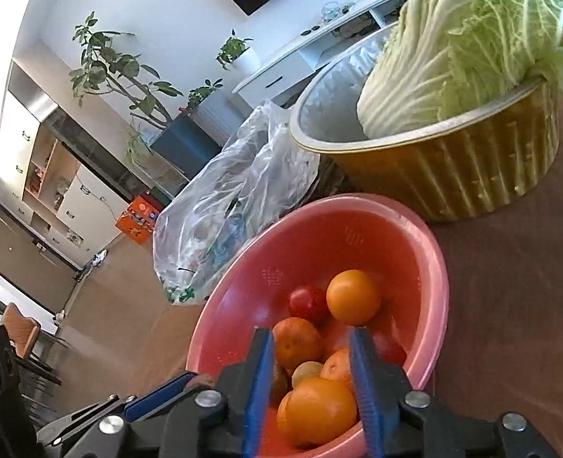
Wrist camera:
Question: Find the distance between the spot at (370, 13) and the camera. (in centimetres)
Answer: It's roughly 157.2 centimetres from the lens.

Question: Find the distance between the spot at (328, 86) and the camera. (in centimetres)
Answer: It's roughly 31.4 centimetres from the lens.

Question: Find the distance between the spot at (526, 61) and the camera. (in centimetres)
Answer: It's roughly 10.7 centimetres from the lens.

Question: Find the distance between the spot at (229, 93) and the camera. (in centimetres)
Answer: It's roughly 225.0 centimetres from the lens.

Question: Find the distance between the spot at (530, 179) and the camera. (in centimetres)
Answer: It's roughly 18.0 centimetres from the lens.

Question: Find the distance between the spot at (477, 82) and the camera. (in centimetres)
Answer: It's roughly 13.6 centimetres from the lens.

